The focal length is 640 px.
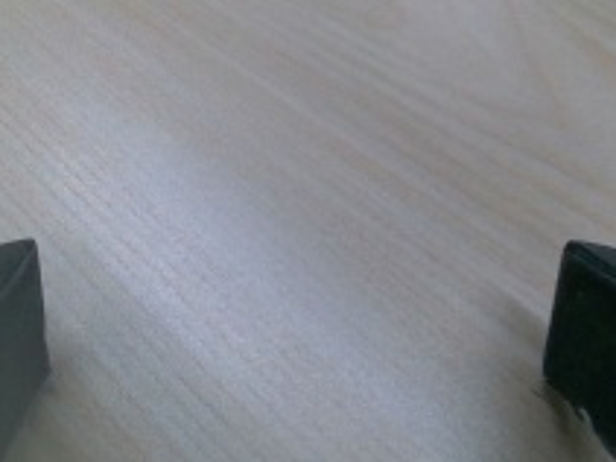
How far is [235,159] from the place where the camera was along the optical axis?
0.12m

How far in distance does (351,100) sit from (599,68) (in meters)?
0.05

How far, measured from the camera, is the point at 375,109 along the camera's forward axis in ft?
0.43

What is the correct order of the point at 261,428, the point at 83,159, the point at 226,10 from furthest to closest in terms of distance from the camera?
the point at 226,10, the point at 83,159, the point at 261,428

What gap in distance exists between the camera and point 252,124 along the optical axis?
0.414ft

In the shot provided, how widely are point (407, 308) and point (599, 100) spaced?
0.06 m

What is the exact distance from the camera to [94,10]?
13.8 centimetres

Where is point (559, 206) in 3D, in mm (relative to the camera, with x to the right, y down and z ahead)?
(46, -5, 123)

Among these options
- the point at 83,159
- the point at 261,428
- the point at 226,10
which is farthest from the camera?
the point at 226,10

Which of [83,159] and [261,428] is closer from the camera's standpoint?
[261,428]

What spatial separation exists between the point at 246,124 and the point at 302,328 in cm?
4.4

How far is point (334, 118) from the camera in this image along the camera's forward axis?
0.422ft

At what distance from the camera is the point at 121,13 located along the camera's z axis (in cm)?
13.8

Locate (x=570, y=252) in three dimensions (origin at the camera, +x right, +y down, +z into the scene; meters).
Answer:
(0.033, 0.003, 0.085)

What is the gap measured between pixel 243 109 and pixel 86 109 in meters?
0.03

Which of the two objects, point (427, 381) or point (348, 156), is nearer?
point (427, 381)

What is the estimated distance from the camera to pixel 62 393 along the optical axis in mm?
97

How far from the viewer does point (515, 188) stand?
0.12 m

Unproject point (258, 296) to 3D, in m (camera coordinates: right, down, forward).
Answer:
(-0.009, 0.011, 0.108)

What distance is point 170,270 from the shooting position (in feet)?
0.36

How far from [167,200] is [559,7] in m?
0.10

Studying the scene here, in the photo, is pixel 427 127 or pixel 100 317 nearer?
pixel 100 317

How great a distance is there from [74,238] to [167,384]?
1.27 inches
